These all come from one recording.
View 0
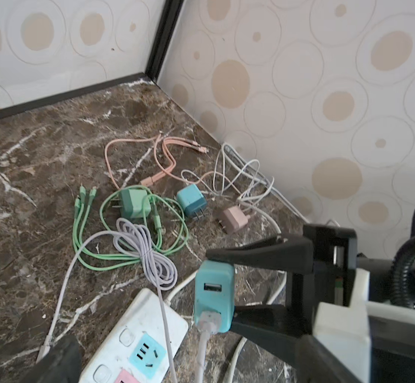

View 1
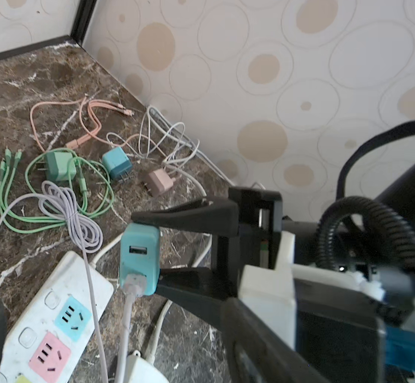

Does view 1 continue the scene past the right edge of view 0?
Yes.
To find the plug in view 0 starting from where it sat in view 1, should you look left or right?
Right.
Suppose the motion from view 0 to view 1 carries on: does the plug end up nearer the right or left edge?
Left.
